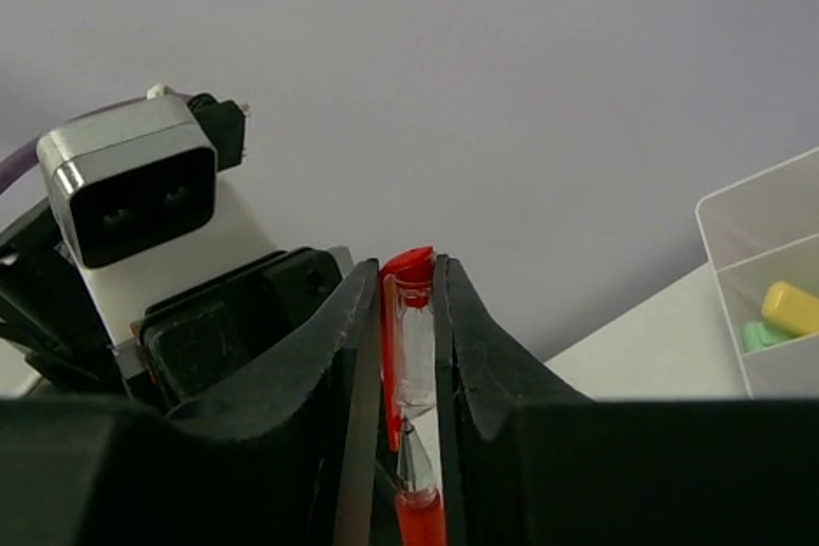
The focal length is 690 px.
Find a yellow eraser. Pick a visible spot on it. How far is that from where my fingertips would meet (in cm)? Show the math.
Where the fingertips would meet: at (410, 275), depth ≈ 14.9 cm
Yellow eraser: at (790, 307), depth ≈ 37.8 cm
Forward = object depth − fingertip depth = 37.8 − 14.9 = 22.9 cm
Right of the fingertips ≈ 20.1 cm
Down from the fingertips ≈ 4.8 cm
Straight-line distance = √(forward² + right² + down²) = √(22.9² + 20.1² + 4.8²) = 30.8 cm
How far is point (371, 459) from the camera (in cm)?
11.0
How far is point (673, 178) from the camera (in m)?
0.601
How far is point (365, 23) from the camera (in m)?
0.549
